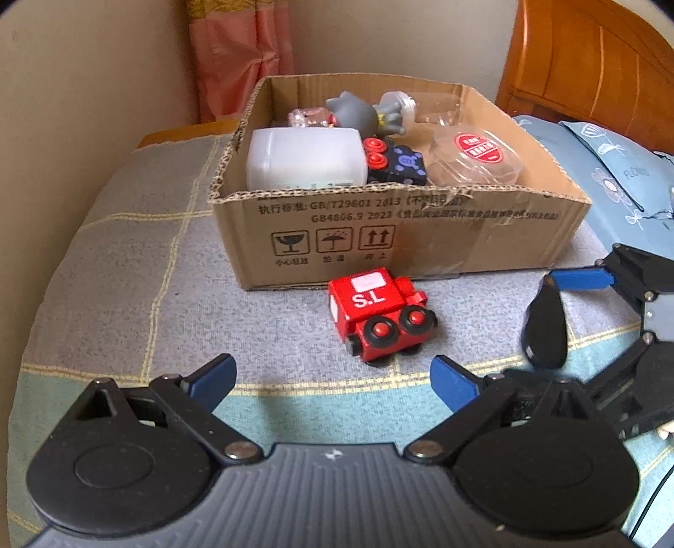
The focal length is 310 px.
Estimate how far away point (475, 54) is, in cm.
76.9
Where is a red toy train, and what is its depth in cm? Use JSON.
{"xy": [382, 316], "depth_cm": 16.5}
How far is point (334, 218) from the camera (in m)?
0.160
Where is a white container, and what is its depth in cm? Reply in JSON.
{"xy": [284, 157], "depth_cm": 20.2}
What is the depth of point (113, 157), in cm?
35.5
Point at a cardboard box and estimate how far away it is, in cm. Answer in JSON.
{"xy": [284, 238], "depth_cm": 16.9}
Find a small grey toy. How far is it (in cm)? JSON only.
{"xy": [380, 120], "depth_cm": 27.2}
